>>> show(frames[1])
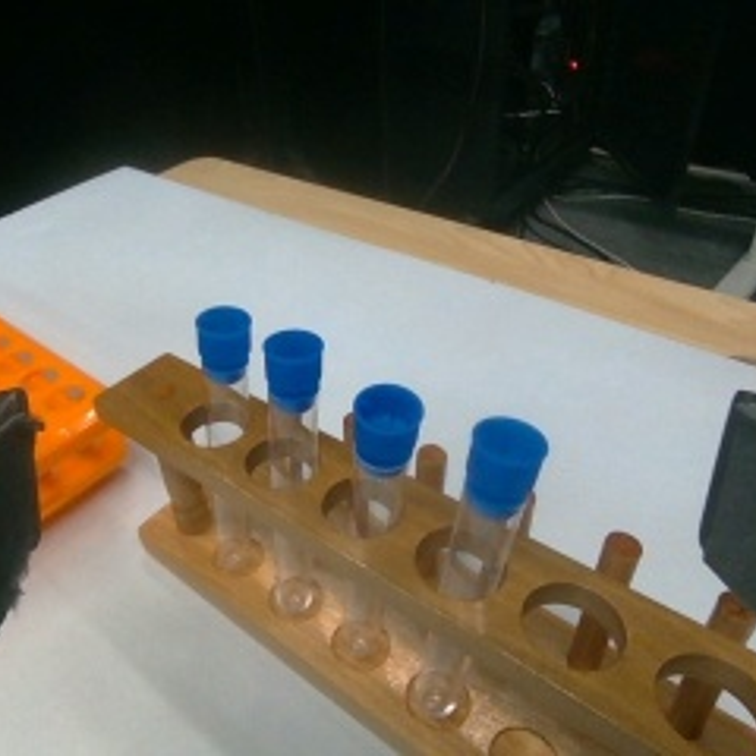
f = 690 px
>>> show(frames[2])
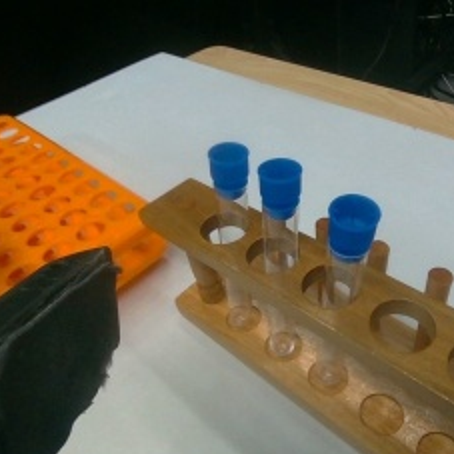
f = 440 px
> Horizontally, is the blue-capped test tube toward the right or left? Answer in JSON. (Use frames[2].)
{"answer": "right"}
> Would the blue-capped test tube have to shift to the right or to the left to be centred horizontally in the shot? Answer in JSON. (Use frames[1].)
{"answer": "right"}
